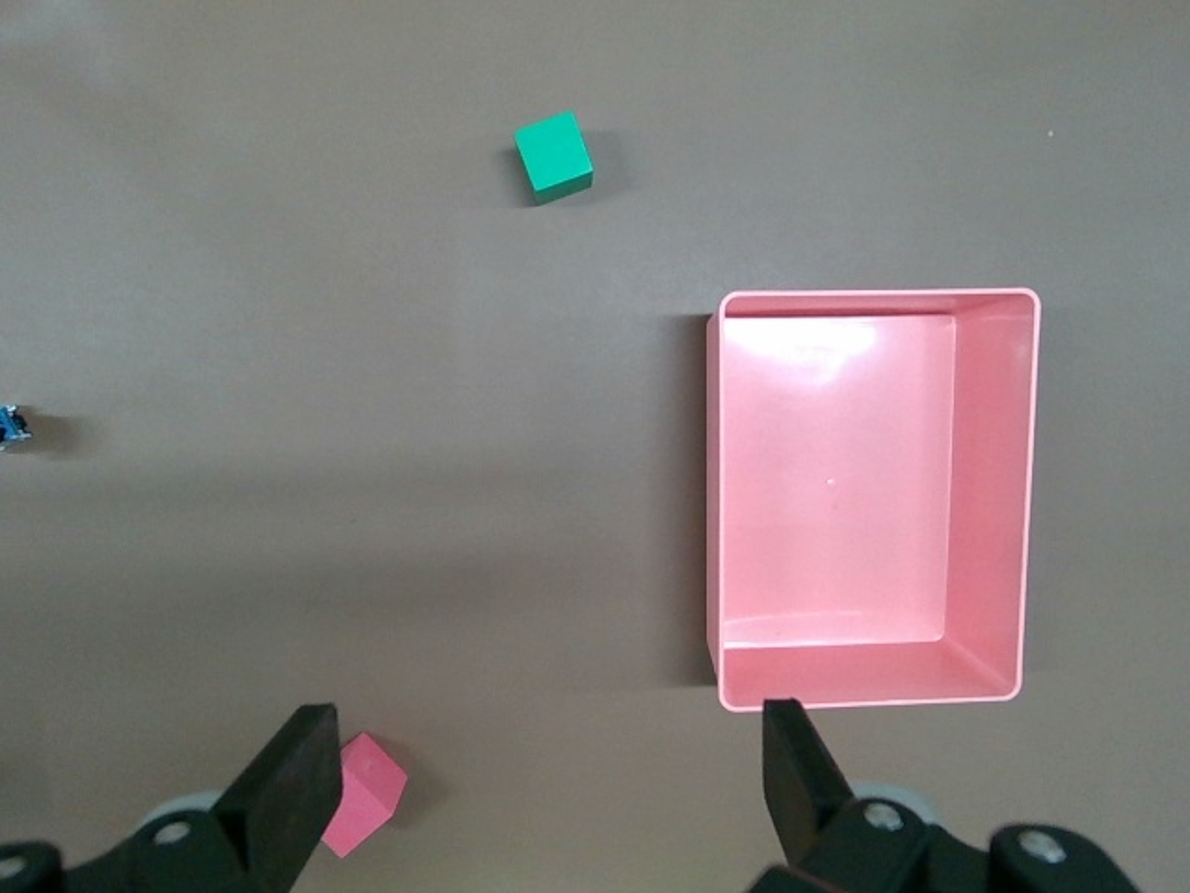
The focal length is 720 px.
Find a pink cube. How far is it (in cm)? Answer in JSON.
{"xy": [374, 780], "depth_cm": 61.0}
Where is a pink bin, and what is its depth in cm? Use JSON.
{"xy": [869, 413], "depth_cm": 63.5}
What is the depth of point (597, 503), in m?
0.637
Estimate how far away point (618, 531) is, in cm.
64.0
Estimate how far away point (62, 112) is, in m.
0.582
